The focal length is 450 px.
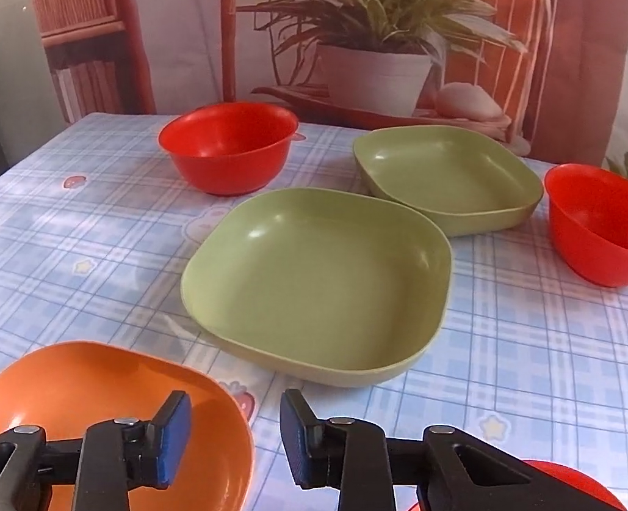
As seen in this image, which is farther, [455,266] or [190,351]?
[455,266]

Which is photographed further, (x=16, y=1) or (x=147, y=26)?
(x=16, y=1)

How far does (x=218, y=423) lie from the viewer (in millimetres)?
185

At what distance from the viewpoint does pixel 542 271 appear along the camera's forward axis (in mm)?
308

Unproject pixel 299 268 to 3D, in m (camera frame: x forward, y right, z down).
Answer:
(0.291, -0.009, 0.008)

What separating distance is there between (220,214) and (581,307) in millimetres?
284

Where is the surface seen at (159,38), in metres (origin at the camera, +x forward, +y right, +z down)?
(0.573, -0.206, -0.314)

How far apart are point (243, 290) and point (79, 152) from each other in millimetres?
330

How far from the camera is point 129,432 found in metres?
0.083

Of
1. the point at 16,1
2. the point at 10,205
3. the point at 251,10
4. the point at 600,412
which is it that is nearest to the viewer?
the point at 600,412

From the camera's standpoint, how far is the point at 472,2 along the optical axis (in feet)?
1.517

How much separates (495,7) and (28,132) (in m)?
1.330

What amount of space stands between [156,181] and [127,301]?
0.530ft

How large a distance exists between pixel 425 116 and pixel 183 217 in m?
0.364

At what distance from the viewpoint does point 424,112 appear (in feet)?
1.861

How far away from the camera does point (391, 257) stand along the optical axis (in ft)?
0.948

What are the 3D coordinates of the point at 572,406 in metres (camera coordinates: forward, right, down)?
(0.221, 0.151, 0.080)

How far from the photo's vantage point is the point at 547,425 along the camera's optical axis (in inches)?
8.39

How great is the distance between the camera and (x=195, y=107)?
638 millimetres

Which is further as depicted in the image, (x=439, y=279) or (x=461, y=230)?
(x=461, y=230)

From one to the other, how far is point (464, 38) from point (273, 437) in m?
0.498

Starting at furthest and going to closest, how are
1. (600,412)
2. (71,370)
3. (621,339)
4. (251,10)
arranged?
1. (251,10)
2. (621,339)
3. (600,412)
4. (71,370)

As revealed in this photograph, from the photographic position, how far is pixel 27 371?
174 mm
